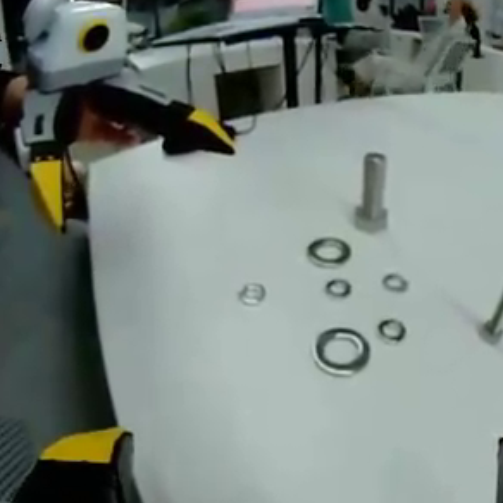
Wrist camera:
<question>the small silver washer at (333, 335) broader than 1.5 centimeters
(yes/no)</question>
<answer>yes</answer>
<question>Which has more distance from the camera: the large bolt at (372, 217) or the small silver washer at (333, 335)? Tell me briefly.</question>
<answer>It would be the large bolt.</answer>
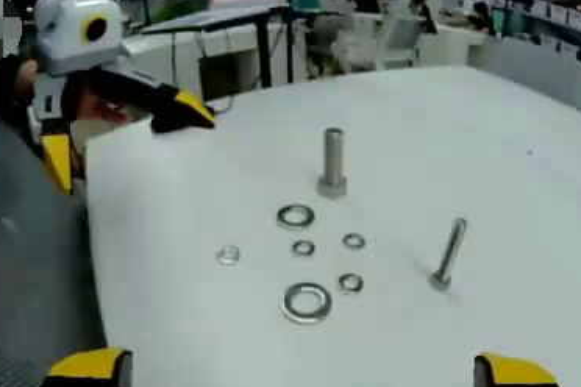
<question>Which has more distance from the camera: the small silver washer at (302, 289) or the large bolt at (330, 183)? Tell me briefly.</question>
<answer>It would be the large bolt.</answer>
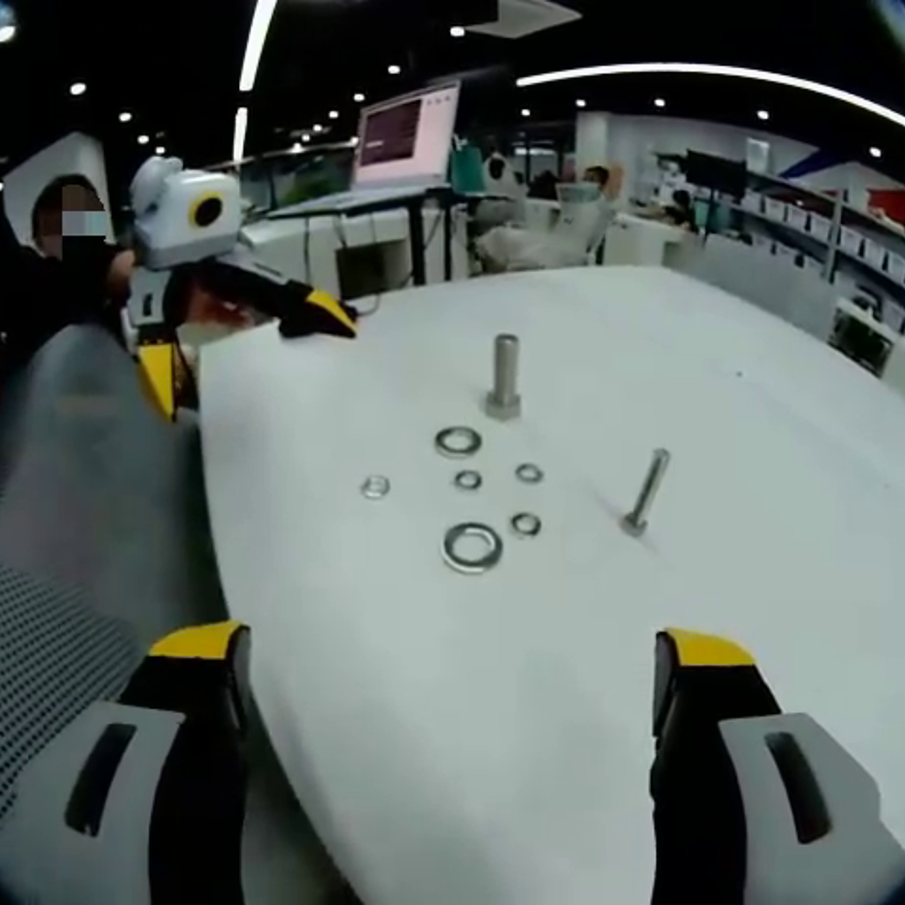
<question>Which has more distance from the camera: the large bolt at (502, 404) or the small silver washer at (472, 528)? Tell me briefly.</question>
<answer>It would be the large bolt.</answer>
